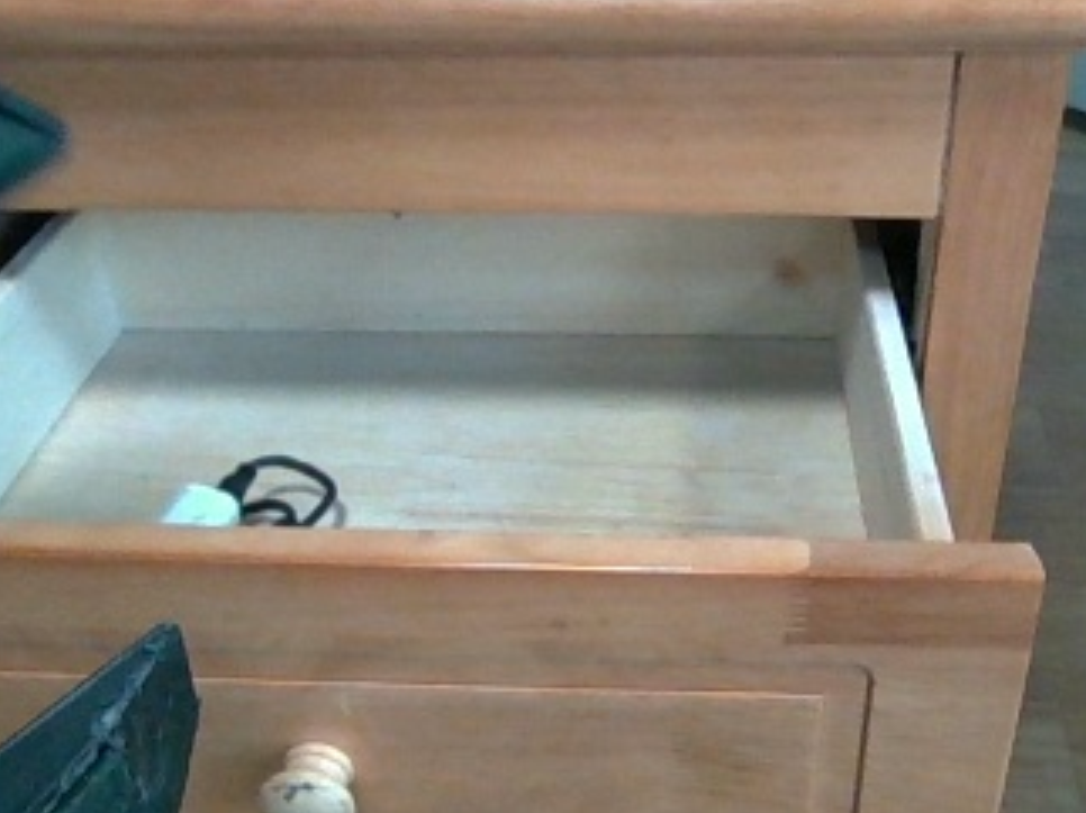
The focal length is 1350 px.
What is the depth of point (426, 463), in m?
0.536
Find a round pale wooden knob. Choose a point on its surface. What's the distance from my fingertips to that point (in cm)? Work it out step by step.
Where the fingertips would meet: pixel (719, 658), depth ≈ 10.0 cm
Round pale wooden knob: pixel (311, 794), depth ≈ 34.3 cm
Forward = object depth - fingertip depth = 34.3 - 10.0 = 24.3 cm
Right of the fingertips ≈ -8.5 cm
Down from the fingertips ≈ 8.9 cm
Total distance = √(forward² + right² + down²) = √(24.3² + (-8.5)² + 8.9²) = 27.2 cm
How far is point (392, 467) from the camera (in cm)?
53.4
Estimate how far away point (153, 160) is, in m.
0.475
